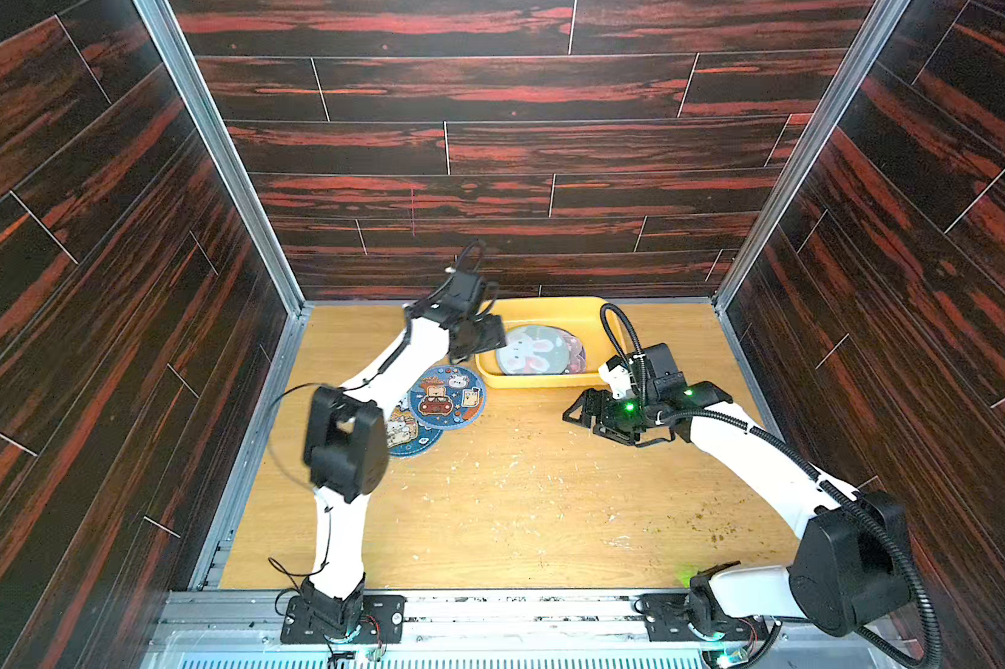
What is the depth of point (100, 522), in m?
0.636
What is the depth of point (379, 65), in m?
0.787
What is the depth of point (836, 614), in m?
0.426
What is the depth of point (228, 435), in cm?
95.1
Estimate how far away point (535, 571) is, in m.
0.805
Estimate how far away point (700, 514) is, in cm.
86.2
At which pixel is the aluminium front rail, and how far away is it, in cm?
(187, 631), 74.0 cm
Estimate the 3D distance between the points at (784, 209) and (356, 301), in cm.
108.2
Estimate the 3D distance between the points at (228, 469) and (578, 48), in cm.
106.8
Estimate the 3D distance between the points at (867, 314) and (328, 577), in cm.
97.5
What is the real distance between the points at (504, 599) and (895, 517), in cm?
58.0
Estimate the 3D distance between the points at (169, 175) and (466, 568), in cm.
87.5
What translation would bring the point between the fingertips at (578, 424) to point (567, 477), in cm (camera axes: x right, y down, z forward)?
-1.0, 12.1, 6.6
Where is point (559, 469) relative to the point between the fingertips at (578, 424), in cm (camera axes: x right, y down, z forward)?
-2.3, 11.0, 8.7
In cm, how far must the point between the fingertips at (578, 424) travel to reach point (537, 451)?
14.9
